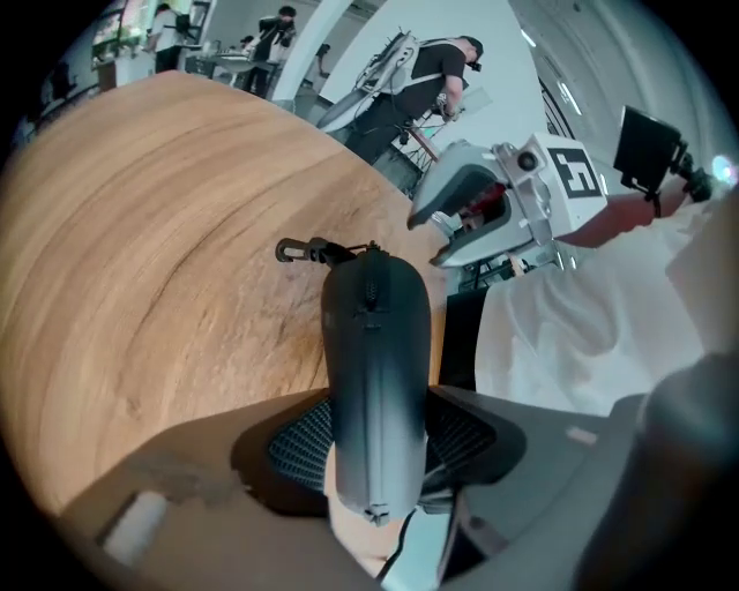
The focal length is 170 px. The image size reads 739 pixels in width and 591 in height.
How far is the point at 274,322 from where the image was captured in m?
0.127

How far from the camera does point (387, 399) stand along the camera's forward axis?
0.068 m

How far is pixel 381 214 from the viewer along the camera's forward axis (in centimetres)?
26.3

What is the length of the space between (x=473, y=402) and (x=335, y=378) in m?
0.064

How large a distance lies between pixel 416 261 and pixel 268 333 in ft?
0.738

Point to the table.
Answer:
(150,231)

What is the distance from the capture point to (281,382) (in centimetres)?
11.4

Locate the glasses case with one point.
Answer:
(375, 369)

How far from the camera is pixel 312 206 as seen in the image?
0.189 m

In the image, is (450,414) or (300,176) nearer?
(450,414)

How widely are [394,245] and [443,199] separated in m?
0.136

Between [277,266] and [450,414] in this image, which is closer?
[450,414]

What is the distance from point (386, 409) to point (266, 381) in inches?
3.73

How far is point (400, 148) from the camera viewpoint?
224.4 centimetres

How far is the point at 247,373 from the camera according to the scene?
0.340 feet

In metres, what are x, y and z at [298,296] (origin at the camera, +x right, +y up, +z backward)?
(-0.066, 0.002, -0.145)

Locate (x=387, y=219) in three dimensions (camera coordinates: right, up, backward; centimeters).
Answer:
(2.1, 12.7, -26.5)

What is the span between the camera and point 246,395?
3.85 inches
